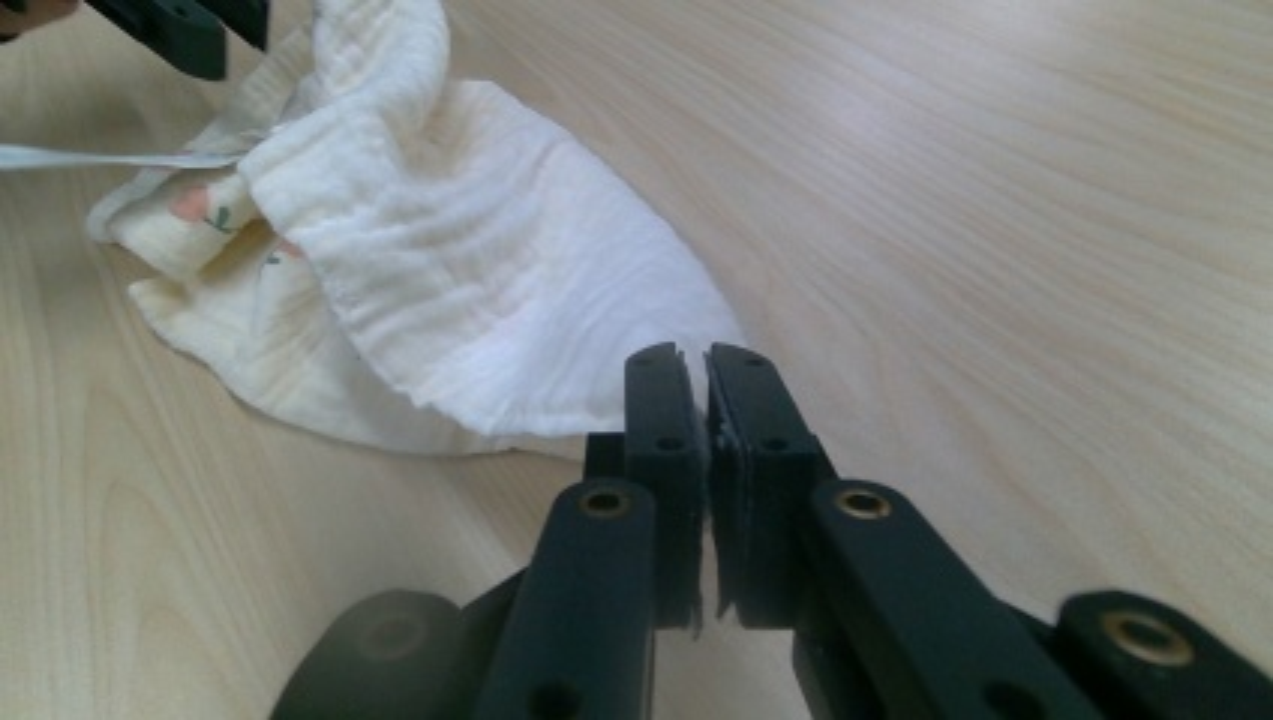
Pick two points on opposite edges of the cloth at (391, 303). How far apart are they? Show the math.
Real size ≈ 12.1 cm
Opposite edges: (283, 418), (560, 127)
Size in pixels = sqrt((560 - 283)^2 + (418 - 127)^2) = 402 px
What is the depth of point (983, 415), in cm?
16.2
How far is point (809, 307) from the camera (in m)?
0.188
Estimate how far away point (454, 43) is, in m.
0.302
